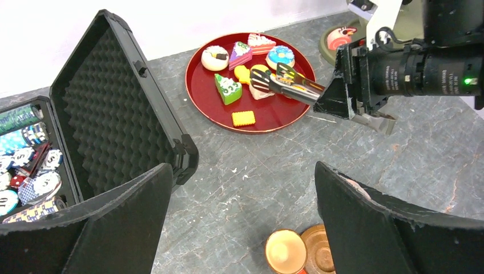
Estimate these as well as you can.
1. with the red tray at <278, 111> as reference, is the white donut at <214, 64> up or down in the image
up
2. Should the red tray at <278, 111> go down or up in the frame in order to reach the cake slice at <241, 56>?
up
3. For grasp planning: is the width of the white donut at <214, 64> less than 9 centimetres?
yes
